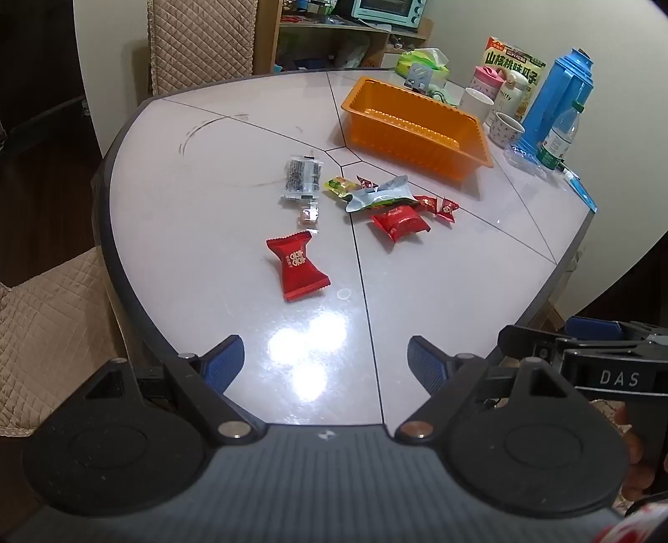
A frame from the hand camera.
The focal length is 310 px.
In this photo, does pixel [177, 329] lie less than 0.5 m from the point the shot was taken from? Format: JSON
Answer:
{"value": true}
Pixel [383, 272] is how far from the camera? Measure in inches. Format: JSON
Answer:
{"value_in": 14.4}
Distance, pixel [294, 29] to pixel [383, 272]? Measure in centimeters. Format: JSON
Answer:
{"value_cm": 154.1}
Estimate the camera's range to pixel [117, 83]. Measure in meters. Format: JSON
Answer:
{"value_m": 0.986}
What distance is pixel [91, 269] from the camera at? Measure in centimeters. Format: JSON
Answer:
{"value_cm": 61.8}
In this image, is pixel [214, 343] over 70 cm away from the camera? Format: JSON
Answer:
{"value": false}
